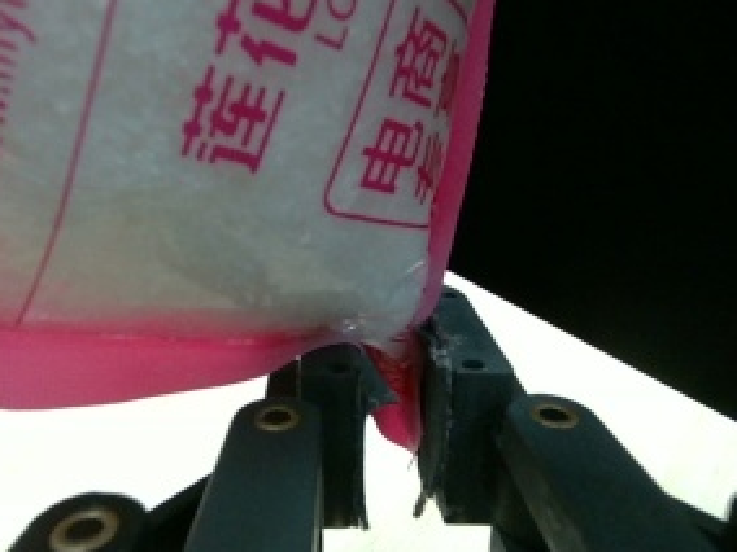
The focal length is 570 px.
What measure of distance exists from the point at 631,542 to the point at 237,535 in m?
0.04

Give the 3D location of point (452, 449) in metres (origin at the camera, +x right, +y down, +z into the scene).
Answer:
(0.012, 0.025, 0.080)

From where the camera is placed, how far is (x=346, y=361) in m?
0.08

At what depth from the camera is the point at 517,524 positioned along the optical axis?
0.240 ft

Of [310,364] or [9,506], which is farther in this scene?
[9,506]

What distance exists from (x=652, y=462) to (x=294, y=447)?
0.749 ft

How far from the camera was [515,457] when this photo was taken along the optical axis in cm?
7.0

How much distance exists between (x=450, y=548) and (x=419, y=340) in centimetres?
11.9

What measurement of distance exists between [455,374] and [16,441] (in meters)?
0.16

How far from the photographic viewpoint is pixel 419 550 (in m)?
0.17

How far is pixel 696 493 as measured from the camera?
0.23m

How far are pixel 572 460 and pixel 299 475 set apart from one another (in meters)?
0.03

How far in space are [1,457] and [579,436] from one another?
6.73 inches

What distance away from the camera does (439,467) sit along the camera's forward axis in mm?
82

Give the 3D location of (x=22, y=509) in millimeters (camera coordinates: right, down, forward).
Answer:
(-98, 66, 152)

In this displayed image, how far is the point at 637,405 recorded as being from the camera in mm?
281

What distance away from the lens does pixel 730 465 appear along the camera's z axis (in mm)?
256

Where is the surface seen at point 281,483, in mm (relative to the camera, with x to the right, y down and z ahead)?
(-9, 22, 59)

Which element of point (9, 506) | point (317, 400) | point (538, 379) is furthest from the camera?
point (538, 379)

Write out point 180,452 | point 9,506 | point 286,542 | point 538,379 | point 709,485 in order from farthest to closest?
point 538,379 > point 709,485 > point 180,452 > point 9,506 > point 286,542

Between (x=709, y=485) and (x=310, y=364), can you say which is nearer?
(x=310, y=364)

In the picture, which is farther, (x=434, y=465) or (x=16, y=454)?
(x=16, y=454)

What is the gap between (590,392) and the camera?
0.28 metres
